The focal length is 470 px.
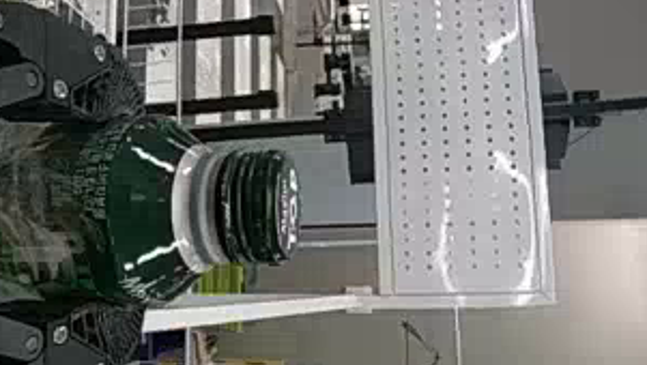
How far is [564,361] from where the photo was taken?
200.7cm

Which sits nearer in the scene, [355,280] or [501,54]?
[501,54]

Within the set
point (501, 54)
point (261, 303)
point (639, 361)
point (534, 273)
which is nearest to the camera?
point (261, 303)

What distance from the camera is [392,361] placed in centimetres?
205.1

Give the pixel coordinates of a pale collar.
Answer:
(194, 209)

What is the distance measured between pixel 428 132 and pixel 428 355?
1732 millimetres

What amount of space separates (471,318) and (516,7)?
1.775 m

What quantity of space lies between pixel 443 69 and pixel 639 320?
200.7cm

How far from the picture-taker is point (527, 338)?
2.044 meters

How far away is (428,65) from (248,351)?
1.908m

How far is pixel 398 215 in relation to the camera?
0.540 meters

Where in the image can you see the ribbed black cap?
(259, 209)

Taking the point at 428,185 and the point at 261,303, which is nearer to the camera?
the point at 261,303

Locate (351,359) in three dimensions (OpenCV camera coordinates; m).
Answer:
(0.124, 0.806, 2.077)

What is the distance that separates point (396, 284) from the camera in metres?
0.527

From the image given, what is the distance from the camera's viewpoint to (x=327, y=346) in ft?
6.900

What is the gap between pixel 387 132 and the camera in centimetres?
55.8

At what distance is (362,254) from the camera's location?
7.100ft

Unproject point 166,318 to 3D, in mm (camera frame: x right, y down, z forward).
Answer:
(-117, 101, 337)
